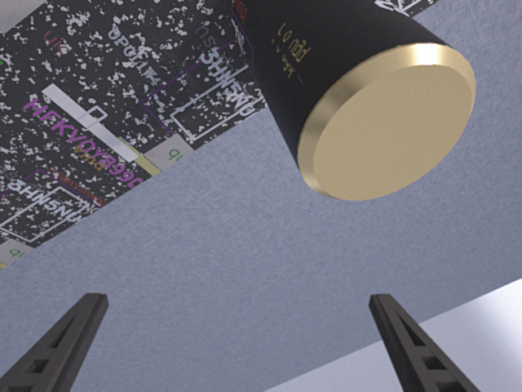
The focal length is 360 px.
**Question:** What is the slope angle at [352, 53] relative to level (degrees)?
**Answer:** about 90 degrees

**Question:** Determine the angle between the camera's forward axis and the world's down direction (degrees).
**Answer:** about 49 degrees

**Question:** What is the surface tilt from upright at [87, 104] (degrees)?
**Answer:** about 90 degrees

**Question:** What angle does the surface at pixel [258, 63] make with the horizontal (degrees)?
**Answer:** about 90 degrees

